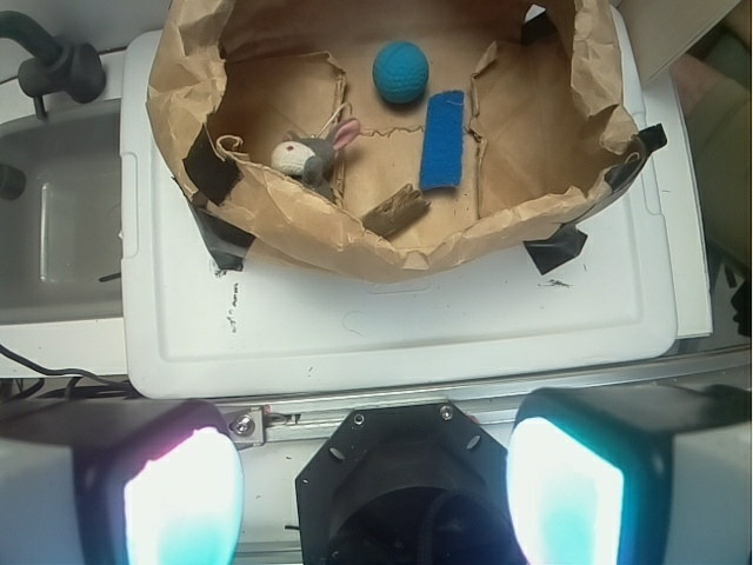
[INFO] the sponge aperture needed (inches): 1.1
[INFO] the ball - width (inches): 1.6
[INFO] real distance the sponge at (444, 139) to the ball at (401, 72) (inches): 2.1
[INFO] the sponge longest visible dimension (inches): 2.8
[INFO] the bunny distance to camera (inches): 9.6
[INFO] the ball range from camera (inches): 10.4
